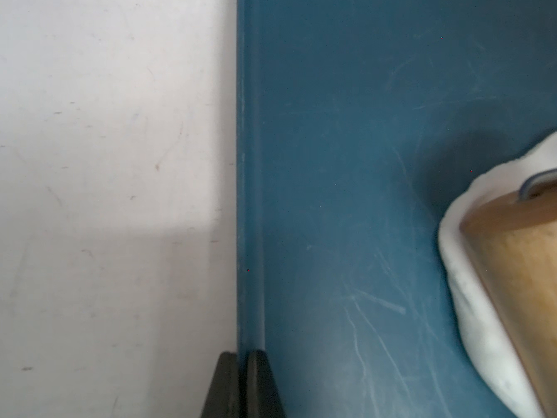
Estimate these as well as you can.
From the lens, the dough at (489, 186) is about 10.0 cm away.
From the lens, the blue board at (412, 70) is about 11.0 cm away.
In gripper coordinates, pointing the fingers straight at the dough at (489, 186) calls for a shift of 8.7 cm right and 4.8 cm up.
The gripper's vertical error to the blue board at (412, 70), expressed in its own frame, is 8.2 cm up.
